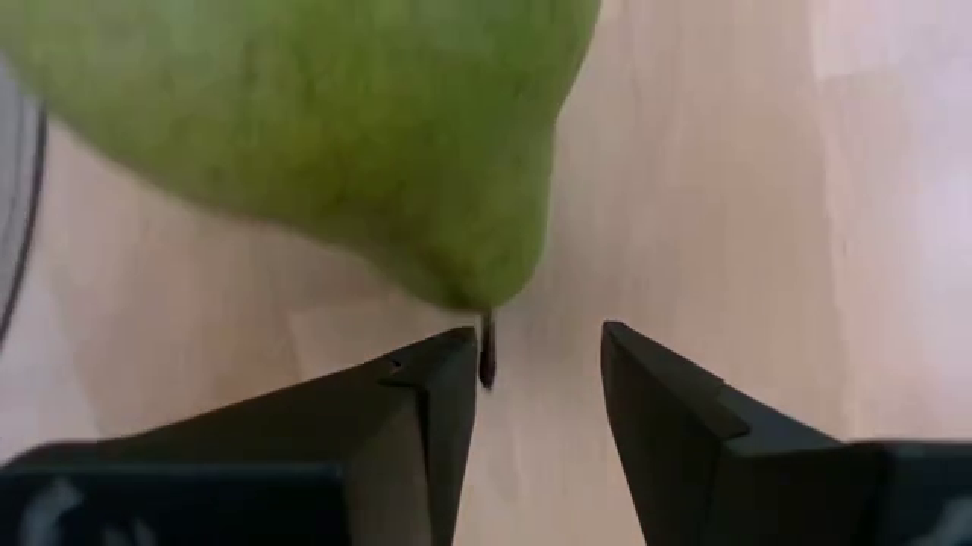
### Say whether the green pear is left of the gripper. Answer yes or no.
Yes.

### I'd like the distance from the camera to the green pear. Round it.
0.09 metres.

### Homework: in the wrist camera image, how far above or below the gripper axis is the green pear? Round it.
0.05 metres up.

